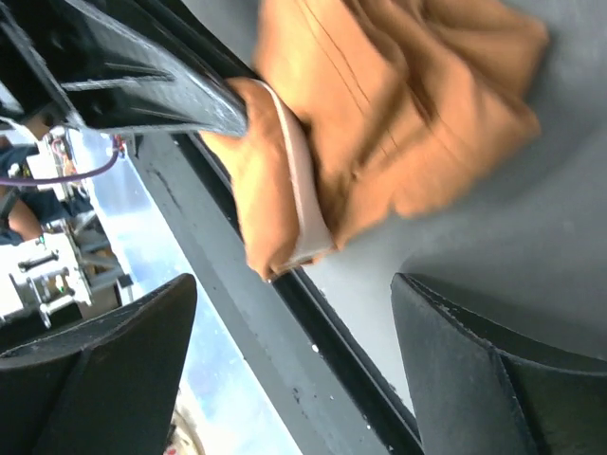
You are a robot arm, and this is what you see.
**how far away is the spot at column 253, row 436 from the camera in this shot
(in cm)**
38.9 centimeters

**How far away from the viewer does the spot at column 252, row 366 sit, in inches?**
12.6 inches

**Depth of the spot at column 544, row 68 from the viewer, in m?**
0.089 meters

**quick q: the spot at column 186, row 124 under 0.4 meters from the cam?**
Yes

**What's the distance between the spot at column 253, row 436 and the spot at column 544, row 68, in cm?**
41.0 centimeters

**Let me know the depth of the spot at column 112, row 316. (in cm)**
9.8 centimeters

